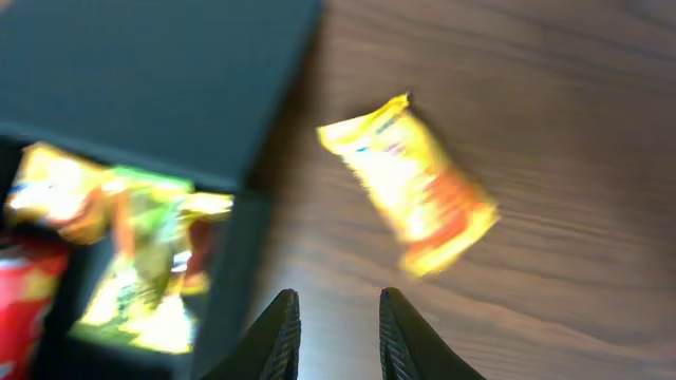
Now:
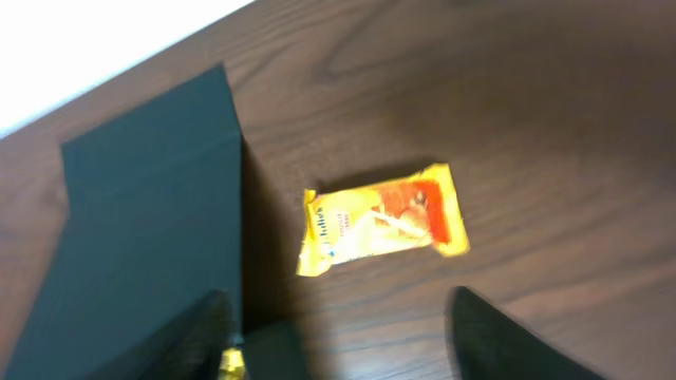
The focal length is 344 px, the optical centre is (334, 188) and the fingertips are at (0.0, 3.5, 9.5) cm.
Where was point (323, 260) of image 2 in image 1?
[349, 147]
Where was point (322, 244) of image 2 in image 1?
[364, 137]
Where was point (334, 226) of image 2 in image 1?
[387, 140]
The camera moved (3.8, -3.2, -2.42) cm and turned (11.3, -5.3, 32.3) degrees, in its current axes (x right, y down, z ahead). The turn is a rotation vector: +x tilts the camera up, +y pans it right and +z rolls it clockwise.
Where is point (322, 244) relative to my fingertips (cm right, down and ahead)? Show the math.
Match in image 1: (364, 137)
Lens distortion: small
Corrected for the turn = (364, 137) rotated by (-11.3, 5.3, -32.3) degrees = (381, 185)
Shift in x = 381 − 322 = 59 px
Pixels from centre = 381 − 334 = 47 px
Depth = (focal length × move right − pixels from centre × move ahead) / shift = (344 × 3.8 − 47 × (-2.42)) / 59 = (1307.2 − (-113.74)) / 59 = 1420.94 / 59 = 24.1 cm
Right of the camera = (x − centre x) × depth / focal length = (322 − 334) × 24.1 / 344 = -0.8 cm
Down from the camera = (y − centre y) × depth / focal length = (244 − 188) × 24.1 / 344 = 3.9 cm
From the fingertips = (right, down, depth) − fingertips = (-0.8, 3.9, 24.1) − (0.0, 3.5, 9.5) = (-0.8, 0.4, 14.6) cm
Between the fingers? no
